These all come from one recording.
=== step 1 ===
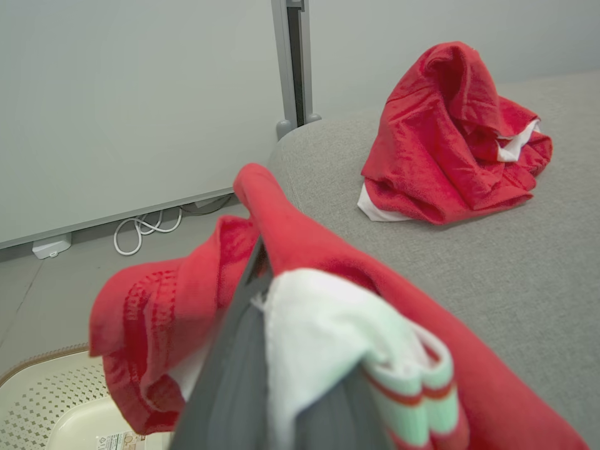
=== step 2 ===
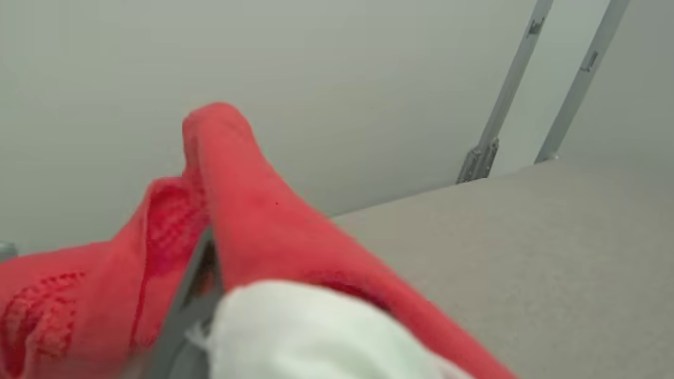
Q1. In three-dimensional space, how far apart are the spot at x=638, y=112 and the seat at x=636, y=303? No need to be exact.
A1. 24 inches.

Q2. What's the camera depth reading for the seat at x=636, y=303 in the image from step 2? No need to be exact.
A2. 19 inches.

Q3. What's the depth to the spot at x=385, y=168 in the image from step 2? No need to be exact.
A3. 39 inches.

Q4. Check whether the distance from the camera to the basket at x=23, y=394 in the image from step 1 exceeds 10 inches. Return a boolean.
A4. True

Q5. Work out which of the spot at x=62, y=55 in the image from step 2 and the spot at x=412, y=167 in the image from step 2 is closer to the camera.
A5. The spot at x=62, y=55 in the image from step 2.

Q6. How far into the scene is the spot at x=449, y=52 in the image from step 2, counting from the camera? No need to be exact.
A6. 36 inches.

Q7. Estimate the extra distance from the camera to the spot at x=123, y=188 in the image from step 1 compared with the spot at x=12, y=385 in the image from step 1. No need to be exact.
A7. 13 inches.

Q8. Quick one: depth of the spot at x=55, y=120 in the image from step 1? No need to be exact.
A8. 24 inches.

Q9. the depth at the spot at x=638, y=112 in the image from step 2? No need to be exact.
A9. 38 inches.

